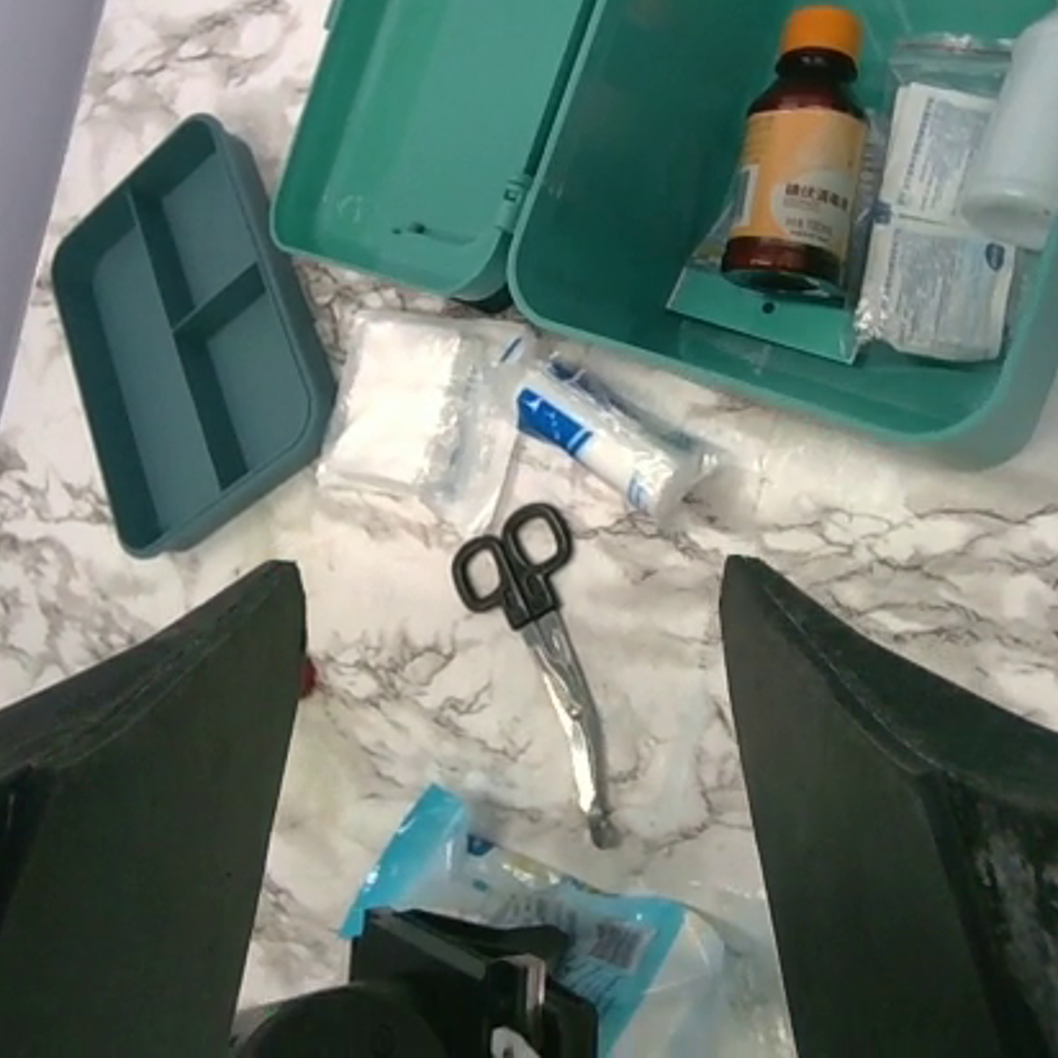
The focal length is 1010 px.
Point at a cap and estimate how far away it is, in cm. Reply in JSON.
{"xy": [833, 29], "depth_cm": 36.0}
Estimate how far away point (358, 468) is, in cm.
47.9
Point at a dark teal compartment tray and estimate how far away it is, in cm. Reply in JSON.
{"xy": [204, 378], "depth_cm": 55.7}
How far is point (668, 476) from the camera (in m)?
0.396
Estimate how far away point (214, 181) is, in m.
0.585
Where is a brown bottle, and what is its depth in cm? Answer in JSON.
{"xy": [805, 134], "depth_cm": 35.1}
